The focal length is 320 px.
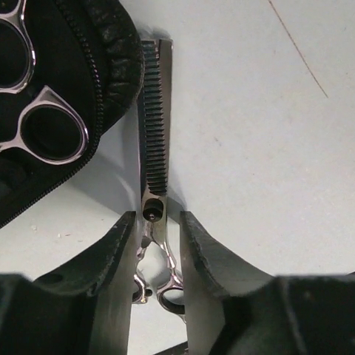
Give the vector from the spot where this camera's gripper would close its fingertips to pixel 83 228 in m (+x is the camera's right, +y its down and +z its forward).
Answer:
(-0.039, 0.007, 0.010)

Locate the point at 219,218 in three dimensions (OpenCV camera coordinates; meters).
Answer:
(0.019, 0.019, 0.151)

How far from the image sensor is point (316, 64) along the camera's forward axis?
0.363ft

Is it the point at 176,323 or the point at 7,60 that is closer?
the point at 7,60

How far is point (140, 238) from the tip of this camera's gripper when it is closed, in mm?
16

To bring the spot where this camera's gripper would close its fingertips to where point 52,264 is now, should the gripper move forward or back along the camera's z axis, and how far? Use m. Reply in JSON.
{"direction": "forward", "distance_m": 0.028}

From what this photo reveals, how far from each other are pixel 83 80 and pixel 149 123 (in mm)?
28

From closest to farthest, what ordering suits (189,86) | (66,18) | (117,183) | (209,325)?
1. (209,325)
2. (66,18)
3. (189,86)
4. (117,183)

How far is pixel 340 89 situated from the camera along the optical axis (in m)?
0.115

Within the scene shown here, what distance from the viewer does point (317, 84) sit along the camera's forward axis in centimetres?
11.4

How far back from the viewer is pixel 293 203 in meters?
0.144

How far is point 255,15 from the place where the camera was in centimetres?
10.3

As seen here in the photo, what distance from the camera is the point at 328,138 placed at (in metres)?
0.126

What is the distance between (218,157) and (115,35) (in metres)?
0.061

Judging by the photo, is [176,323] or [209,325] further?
[176,323]

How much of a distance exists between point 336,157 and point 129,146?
84 millimetres

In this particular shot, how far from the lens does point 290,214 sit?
0.148 m

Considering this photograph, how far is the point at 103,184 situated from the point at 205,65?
68 mm

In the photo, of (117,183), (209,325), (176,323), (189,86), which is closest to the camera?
(209,325)

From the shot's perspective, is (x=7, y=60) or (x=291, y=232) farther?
(x=291, y=232)

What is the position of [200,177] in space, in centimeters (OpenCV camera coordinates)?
(1.0, 0.0, 13.9)

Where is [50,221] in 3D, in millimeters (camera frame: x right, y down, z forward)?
(-64, 22, 158)

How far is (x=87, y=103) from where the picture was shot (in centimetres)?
10.9

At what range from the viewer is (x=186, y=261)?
0.103 meters

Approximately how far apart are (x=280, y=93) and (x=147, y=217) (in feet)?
0.243

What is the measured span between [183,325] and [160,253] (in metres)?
0.069

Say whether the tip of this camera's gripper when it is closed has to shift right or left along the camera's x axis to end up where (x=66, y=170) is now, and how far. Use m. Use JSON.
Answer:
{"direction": "left", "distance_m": 0.035}
